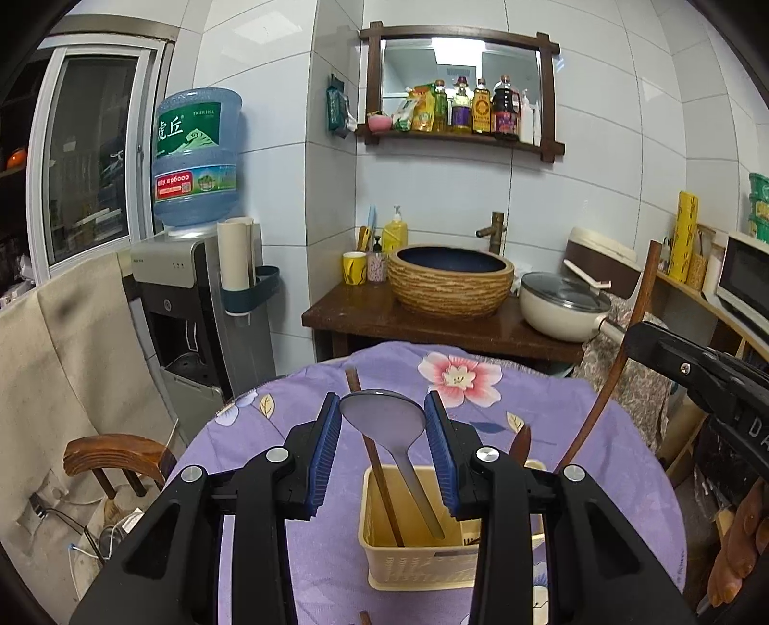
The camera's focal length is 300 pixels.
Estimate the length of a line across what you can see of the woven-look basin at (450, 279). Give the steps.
True span ≈ 35.1 cm
Opposite edges: (389, 281), (513, 281)
Span in pixels = 513 − 389 = 124 px
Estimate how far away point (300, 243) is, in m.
0.799
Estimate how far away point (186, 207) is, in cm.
58.9
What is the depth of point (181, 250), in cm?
55.8
